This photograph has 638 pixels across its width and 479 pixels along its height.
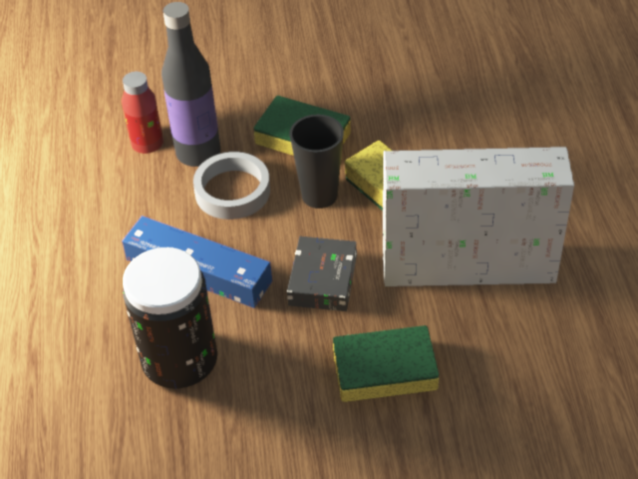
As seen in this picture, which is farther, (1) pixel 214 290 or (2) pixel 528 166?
(1) pixel 214 290

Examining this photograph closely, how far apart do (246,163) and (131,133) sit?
15.9 centimetres

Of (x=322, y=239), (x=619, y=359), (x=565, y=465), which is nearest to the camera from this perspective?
(x=565, y=465)

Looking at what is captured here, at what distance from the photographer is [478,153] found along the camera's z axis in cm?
128.9

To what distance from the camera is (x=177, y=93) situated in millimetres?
1432

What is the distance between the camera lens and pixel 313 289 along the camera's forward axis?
1349 mm

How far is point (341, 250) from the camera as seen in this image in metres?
1.386

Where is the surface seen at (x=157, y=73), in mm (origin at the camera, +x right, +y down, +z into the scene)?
(-229, -234, 1652)

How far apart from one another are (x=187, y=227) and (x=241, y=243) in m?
0.075

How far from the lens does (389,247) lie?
1330 millimetres

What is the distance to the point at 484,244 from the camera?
1326 mm

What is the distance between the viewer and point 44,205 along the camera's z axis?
1.491 metres

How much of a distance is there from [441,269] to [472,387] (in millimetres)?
150

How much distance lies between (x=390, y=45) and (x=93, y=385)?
675 mm

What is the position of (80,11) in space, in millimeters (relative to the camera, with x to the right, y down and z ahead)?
(-358, -341, 1752)

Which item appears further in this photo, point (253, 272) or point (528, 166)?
point (253, 272)

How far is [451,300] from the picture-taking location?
136.6 cm
